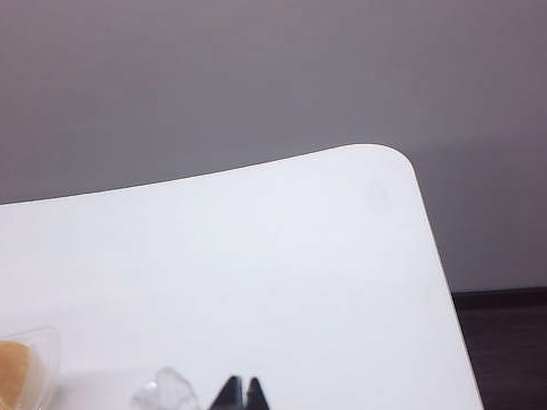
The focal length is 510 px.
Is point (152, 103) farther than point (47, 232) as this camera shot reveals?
Yes

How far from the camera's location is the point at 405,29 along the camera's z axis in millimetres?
687

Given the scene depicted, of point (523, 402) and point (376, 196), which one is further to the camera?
point (523, 402)

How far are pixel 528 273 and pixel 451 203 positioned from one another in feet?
0.94

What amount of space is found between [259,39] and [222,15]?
6.0 centimetres

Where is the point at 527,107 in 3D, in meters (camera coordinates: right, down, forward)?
(0.381, -0.146, 0.756)

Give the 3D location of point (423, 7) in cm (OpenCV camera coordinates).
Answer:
(19.8, -26.1, 66.4)

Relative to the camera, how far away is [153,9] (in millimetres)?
694

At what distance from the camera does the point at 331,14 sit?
680mm

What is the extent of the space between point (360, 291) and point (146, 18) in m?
0.52

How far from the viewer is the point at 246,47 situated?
722 millimetres

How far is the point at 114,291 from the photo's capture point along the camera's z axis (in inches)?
15.87

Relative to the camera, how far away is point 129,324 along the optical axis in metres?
0.38

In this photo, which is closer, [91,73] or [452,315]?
[452,315]

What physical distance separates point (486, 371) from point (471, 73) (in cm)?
65.7

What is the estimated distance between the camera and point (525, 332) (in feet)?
3.65

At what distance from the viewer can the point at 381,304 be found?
0.35 metres

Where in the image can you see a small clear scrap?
(166, 401)
